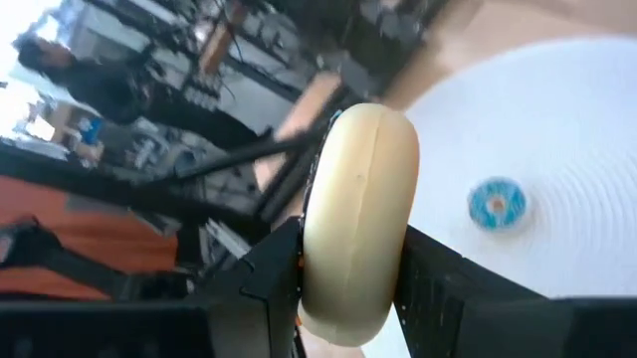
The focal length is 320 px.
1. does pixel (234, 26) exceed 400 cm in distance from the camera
no
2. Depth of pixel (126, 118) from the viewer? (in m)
Close to 1.881 m.
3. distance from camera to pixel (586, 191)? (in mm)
The depth is 245 mm.
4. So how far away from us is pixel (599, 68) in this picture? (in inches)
About 10.4 in.
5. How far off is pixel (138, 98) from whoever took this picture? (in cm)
Pixel (138, 98) sits about 182.9 cm away.
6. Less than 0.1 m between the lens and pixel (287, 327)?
yes
